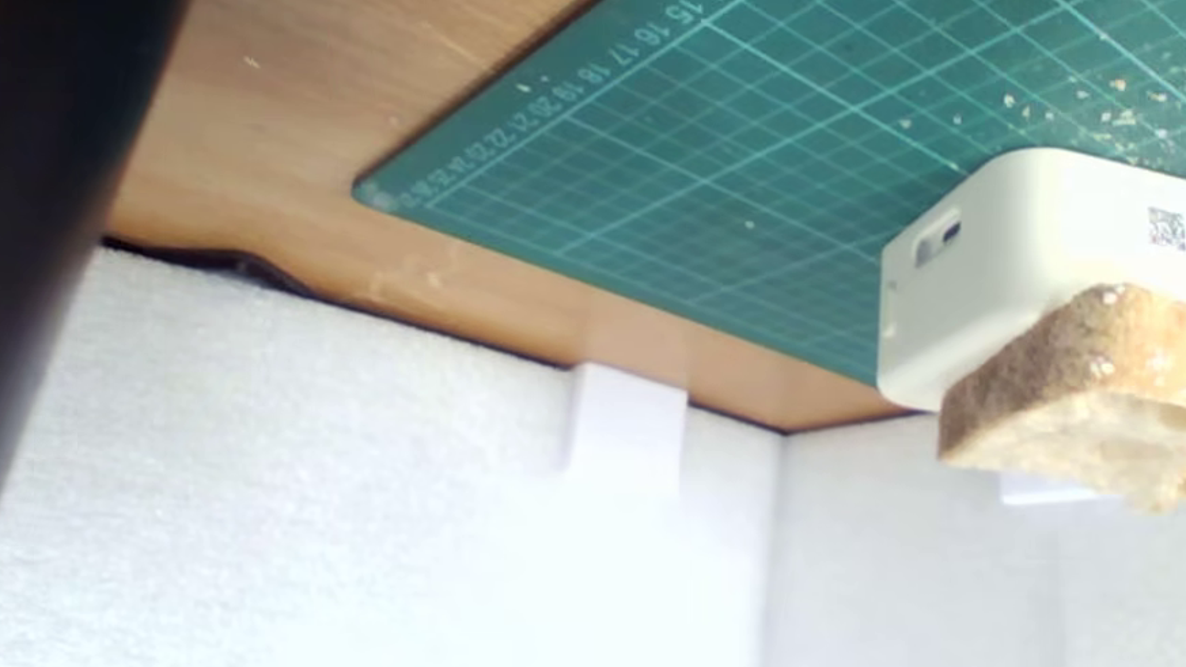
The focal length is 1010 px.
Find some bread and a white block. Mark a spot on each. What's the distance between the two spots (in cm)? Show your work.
Bread: at (1035, 413), depth ≈ 29.9 cm
White block: at (631, 410), depth ≈ 59.5 cm
Difference in the image plane ≈ 15.8 cm
Depth difference = 59.5 - 29.9 = 29.6 cm
Distance = √(difference in the image plane² + depth difference²) = √(15.8² + 29.6²) = 33.6 cm
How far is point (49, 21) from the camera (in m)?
0.124
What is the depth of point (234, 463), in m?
0.465
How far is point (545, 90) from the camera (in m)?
0.319
